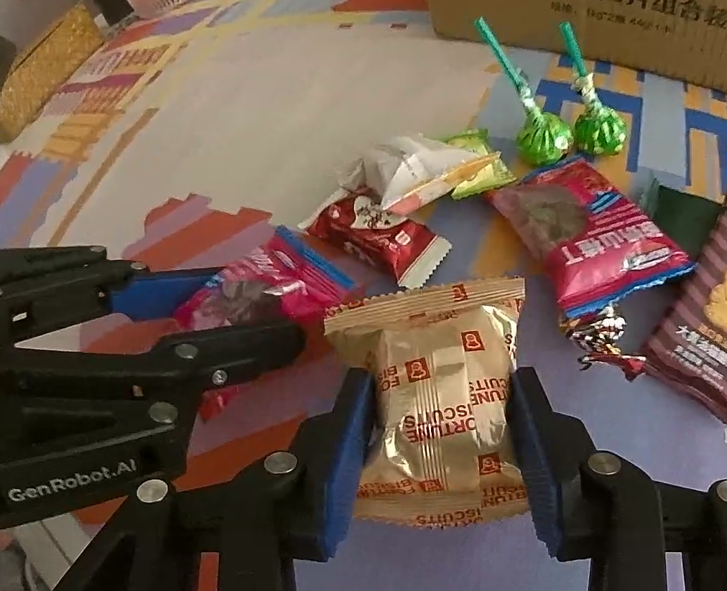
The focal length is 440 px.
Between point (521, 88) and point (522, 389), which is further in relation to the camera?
point (521, 88)

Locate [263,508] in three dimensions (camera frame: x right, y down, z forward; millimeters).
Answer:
(-18, 36, 69)

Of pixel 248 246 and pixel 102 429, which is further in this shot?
pixel 248 246

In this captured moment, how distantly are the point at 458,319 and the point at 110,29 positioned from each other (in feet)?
2.945

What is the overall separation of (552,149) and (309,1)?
0.330 metres

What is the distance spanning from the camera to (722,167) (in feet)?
0.516

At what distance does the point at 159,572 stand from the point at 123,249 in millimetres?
248

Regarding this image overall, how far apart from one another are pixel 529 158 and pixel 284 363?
138 millimetres

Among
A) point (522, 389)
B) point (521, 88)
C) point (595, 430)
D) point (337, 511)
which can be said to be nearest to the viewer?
point (337, 511)

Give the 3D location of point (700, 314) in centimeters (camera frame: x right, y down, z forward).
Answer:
(11.5, 0.9, 12.1)

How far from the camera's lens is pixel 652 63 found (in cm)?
19.1

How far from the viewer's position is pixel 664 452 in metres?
0.119

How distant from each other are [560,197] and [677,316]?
0.212 ft

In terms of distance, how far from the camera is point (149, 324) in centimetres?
21.9

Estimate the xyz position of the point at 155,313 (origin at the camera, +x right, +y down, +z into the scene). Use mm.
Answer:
(-82, 8, 160)

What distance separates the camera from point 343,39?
11.91 inches

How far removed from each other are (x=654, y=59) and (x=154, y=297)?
283 millimetres

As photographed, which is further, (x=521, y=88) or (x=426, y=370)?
(x=521, y=88)

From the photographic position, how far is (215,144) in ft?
0.912

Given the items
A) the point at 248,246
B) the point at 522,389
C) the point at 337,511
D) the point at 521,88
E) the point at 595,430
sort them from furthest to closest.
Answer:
the point at 248,246 → the point at 521,88 → the point at 595,430 → the point at 522,389 → the point at 337,511

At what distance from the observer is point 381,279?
18.7 cm

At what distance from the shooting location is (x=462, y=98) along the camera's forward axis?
22.9cm

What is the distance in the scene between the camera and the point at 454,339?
0.367 feet
